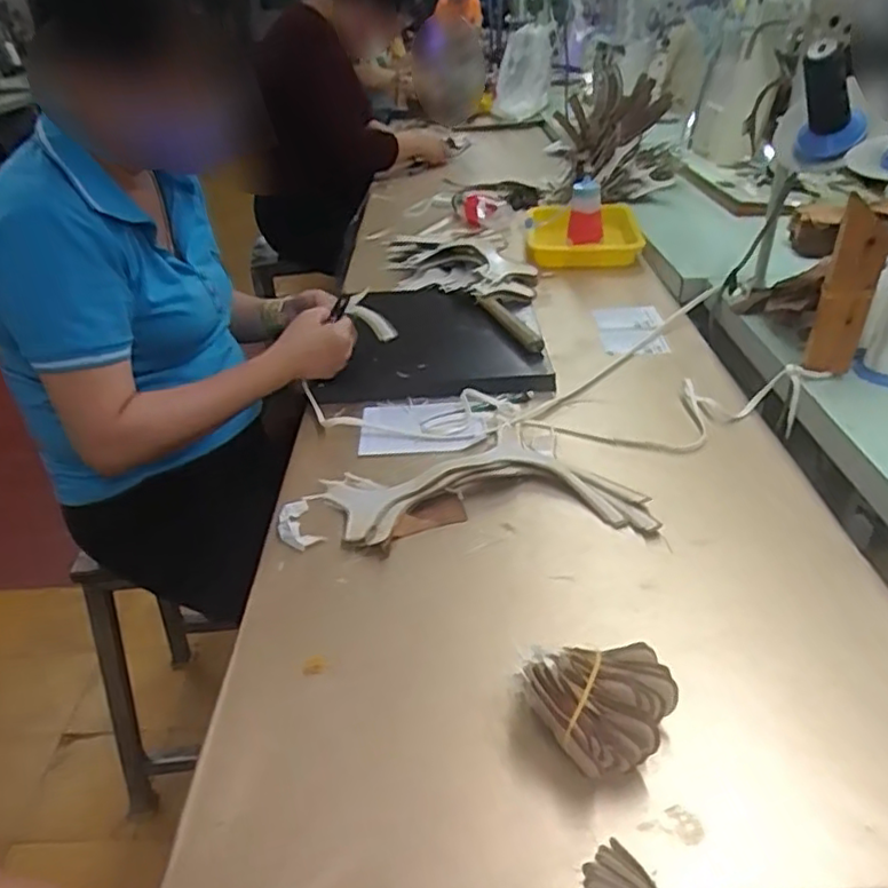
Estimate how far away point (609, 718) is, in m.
0.440
